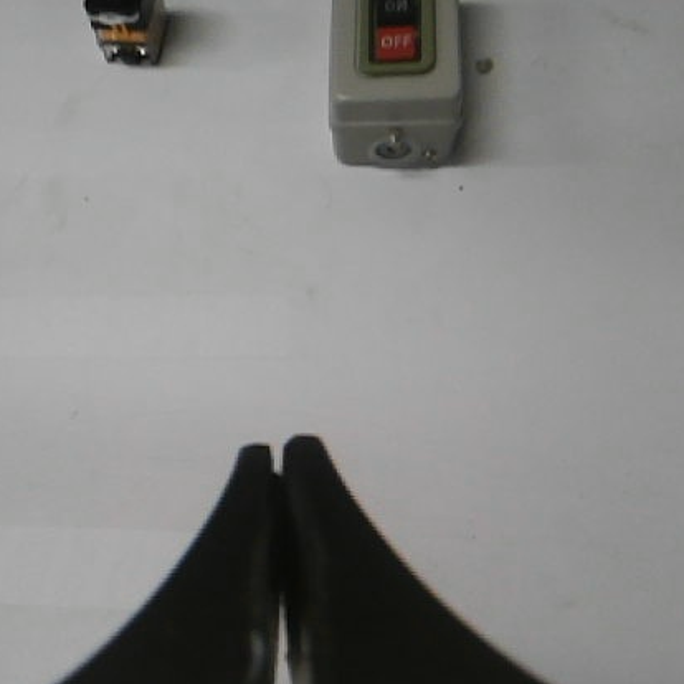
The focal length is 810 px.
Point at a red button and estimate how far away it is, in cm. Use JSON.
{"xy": [395, 40], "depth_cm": 36.4}
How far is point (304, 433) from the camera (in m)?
0.340
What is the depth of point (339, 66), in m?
0.366
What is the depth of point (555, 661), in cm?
29.2
